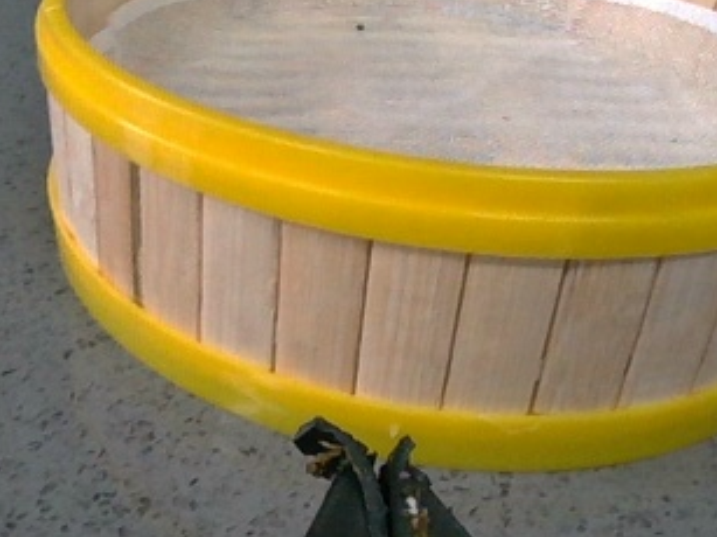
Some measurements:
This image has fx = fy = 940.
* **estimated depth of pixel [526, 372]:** 7.2in
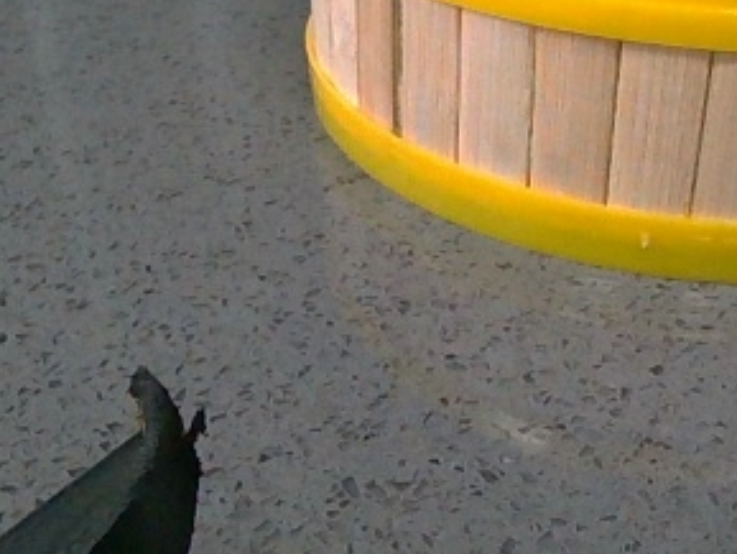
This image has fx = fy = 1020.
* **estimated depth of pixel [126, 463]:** 3.6in
